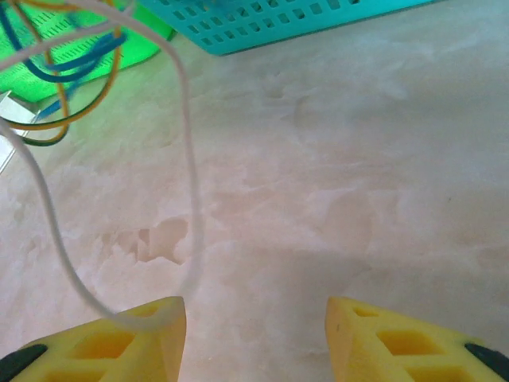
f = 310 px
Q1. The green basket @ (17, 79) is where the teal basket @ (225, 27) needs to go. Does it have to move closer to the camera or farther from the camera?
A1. farther

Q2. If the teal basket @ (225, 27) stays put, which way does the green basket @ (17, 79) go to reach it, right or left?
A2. right

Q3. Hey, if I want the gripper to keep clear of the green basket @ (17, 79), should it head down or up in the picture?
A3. down

